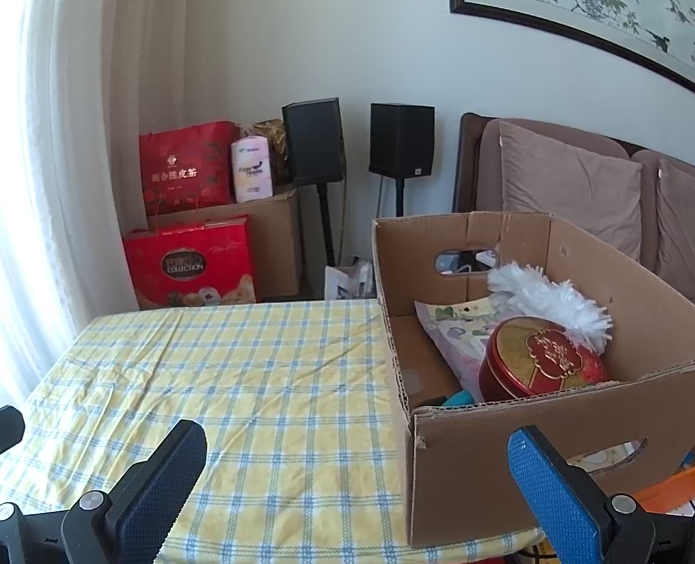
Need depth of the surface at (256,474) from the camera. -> 0.273 meters.
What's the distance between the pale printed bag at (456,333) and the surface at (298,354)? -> 0.190 meters.
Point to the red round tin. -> (542,360)
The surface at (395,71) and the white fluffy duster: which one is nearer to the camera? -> The white fluffy duster.
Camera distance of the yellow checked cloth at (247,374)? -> 0.399 meters.
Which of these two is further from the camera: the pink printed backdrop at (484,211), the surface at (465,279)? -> I can't tell, because I don't see any pink printed backdrop.
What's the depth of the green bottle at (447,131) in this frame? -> The camera can't see the green bottle from here.
